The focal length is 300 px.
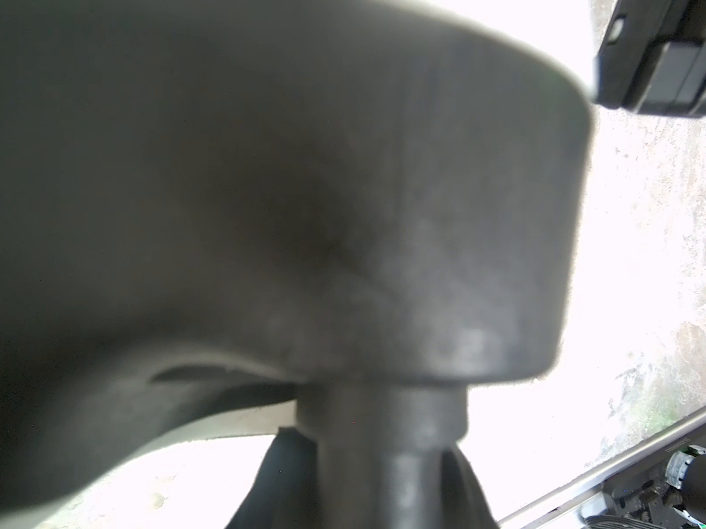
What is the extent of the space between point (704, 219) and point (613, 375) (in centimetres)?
21.0

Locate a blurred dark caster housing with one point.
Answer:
(313,206)

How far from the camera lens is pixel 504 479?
0.272 meters

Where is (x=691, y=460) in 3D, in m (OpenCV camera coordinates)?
(0.345, 0.186, 0.286)

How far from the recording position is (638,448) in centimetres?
30.3

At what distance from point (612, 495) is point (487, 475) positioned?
135mm

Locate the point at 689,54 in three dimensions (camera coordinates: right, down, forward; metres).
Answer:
(0.113, -0.066, 0.101)

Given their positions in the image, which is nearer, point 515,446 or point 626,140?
point 515,446

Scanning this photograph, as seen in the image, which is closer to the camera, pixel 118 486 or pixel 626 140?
pixel 118 486

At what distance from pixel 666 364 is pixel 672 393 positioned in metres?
0.031

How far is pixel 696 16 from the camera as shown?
10.1cm

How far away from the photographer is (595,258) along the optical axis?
307 millimetres

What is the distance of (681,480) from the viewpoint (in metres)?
0.285

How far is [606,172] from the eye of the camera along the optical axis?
1.036 ft

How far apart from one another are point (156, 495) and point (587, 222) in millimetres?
450

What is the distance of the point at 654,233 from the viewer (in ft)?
1.066

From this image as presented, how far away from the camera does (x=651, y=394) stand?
313 millimetres
